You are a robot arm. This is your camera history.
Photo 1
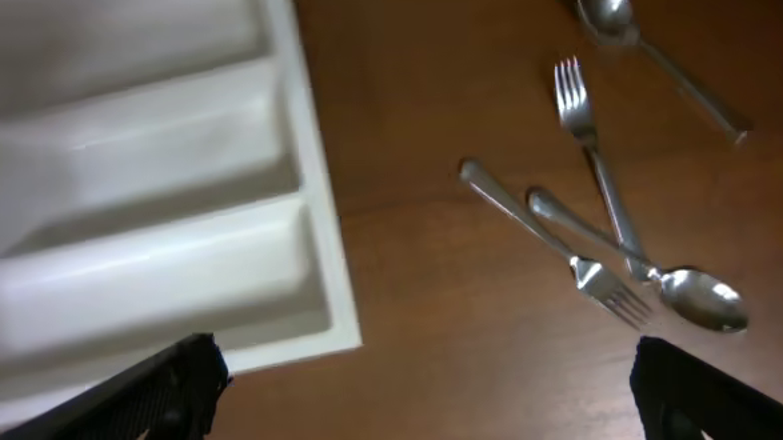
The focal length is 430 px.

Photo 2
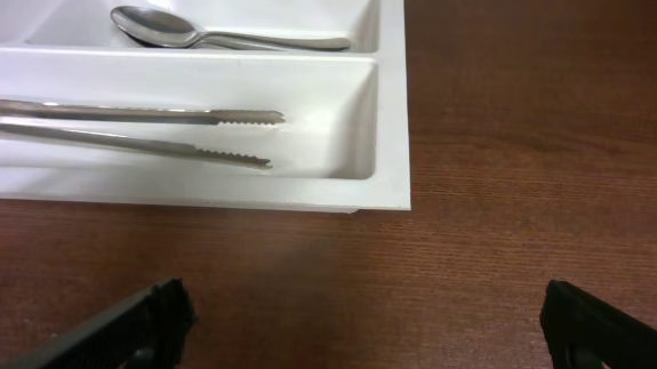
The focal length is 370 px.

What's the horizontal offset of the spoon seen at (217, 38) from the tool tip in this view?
Left: 4.9 inches
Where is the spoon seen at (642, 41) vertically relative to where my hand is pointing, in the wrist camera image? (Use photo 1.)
Up: 1.6 inches
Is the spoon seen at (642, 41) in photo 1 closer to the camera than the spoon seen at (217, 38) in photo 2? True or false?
False
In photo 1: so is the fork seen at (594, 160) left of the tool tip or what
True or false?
False
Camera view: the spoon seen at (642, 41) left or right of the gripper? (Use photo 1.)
Right
